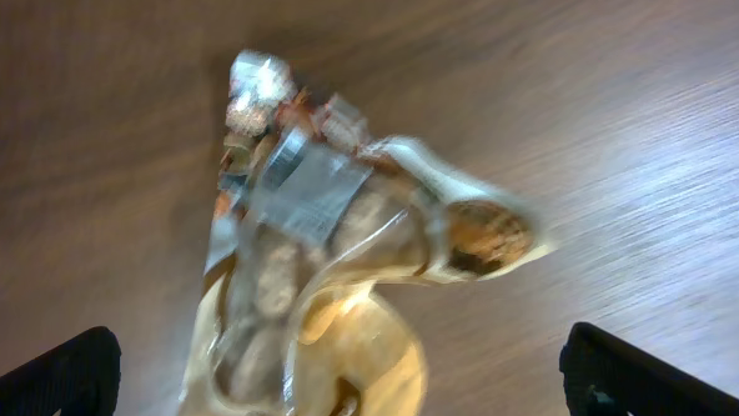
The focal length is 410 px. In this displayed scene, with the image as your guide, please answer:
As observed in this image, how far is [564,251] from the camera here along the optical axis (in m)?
0.227

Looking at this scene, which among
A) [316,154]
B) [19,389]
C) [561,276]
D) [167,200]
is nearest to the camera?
[19,389]

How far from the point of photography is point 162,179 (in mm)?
194

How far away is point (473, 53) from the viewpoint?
0.192m

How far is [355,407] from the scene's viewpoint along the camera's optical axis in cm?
19.8

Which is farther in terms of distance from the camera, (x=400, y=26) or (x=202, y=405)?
(x=202, y=405)

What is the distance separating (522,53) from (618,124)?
0.064 meters

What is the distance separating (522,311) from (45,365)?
0.727ft

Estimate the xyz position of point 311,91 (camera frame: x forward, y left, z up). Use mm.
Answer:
(189, 27, 55)

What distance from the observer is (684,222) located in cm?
22.9

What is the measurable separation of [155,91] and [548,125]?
0.190m

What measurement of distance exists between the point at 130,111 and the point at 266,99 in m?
0.066

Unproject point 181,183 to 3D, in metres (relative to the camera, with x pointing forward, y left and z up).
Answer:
(0.195, 0.092, 0.012)

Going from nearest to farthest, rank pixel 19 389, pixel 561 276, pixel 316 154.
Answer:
pixel 19 389 < pixel 316 154 < pixel 561 276

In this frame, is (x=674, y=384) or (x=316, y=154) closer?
(x=674, y=384)

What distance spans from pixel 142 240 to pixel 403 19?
6.56 inches

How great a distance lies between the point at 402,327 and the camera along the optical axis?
190 mm

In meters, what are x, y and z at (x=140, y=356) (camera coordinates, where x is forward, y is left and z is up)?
(0.219, 0.126, -0.082)

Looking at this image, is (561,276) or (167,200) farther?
(561,276)

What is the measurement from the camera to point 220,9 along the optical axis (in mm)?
176

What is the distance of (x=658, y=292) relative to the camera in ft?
0.789

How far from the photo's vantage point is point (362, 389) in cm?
20.0

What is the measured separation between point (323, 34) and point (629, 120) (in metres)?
0.160
